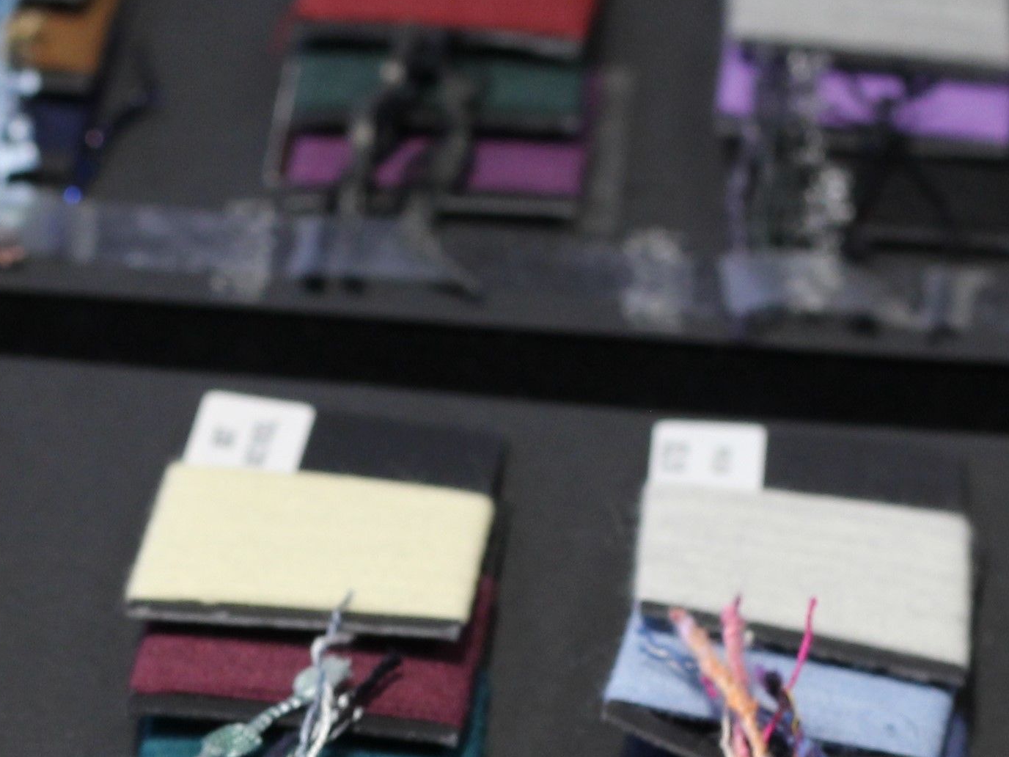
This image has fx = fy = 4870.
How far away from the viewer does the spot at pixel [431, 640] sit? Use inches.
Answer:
30.7 in
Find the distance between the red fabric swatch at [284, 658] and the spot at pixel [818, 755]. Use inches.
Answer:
3.4 in
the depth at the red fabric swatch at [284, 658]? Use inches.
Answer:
30.8 in
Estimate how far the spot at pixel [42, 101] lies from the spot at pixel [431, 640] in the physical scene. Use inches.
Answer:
7.6 in
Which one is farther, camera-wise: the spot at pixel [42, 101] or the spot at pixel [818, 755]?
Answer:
the spot at pixel [42, 101]
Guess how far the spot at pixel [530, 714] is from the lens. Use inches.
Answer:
31.5 in
